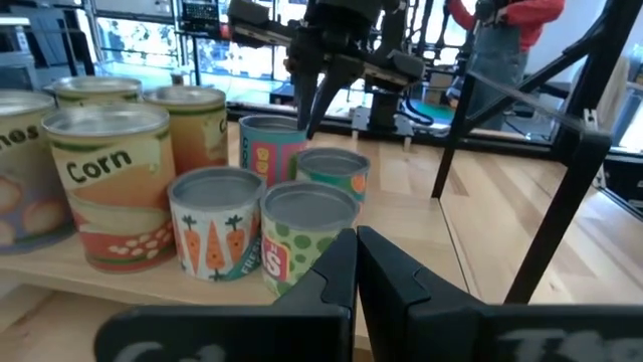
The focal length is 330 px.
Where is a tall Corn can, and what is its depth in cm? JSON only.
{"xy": [105, 186], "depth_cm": 19.4}
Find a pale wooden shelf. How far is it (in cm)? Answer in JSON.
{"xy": [91, 277], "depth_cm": 21.8}
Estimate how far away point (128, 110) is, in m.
0.229
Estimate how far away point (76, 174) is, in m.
0.188
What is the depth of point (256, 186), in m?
0.242
